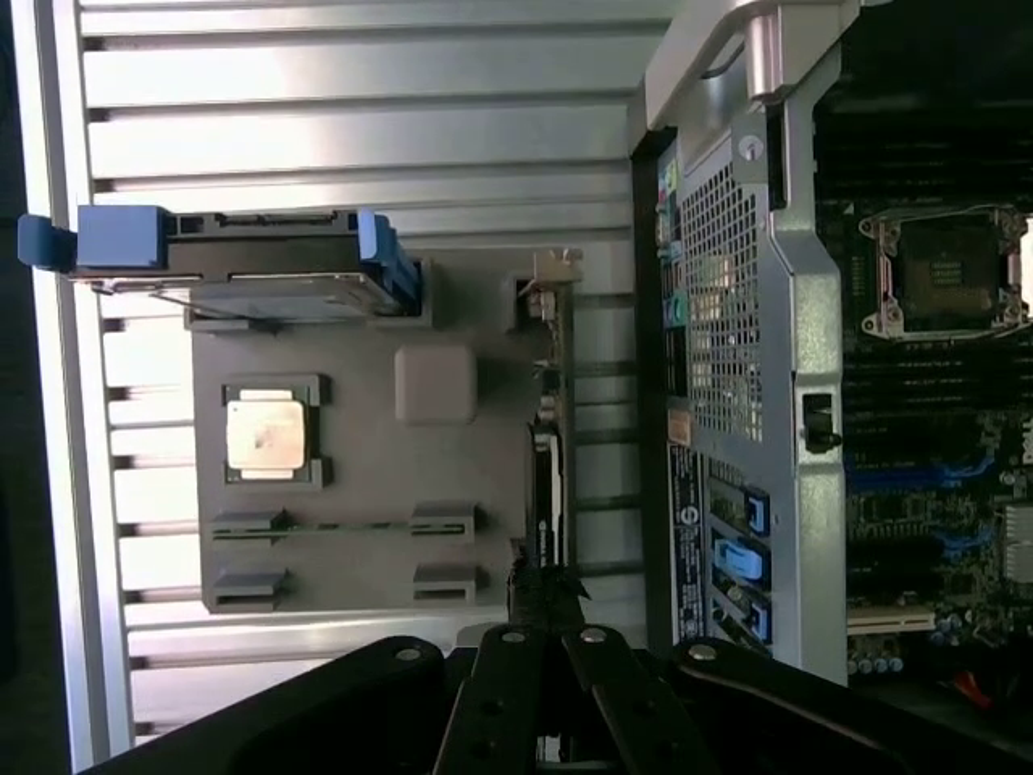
In the real world, how wide is the CPU socket at <948, 262>?
[A] 0.040 m
[B] 0.167 m
[C] 0.020 m
[D] 0.082 m
[D]

